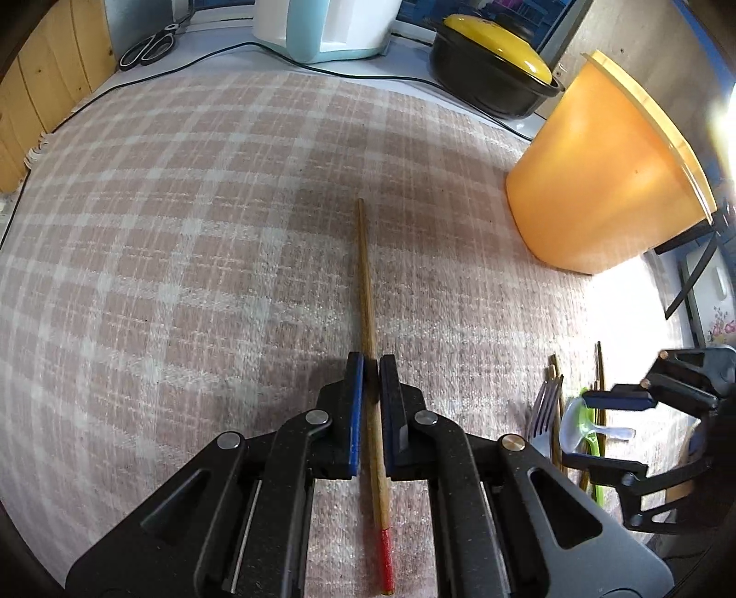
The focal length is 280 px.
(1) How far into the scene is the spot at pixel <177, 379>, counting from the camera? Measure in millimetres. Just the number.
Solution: 103
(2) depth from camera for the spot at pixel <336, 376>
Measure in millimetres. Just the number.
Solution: 123
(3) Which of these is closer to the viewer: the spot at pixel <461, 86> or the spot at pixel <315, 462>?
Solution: spot at pixel <315, 462>
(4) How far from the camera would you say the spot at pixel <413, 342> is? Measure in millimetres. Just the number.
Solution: 137
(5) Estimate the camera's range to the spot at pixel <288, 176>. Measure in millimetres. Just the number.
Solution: 156
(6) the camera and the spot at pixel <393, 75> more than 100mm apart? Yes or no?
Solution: Yes.
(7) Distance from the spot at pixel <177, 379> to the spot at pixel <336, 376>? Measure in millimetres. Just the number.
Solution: 75
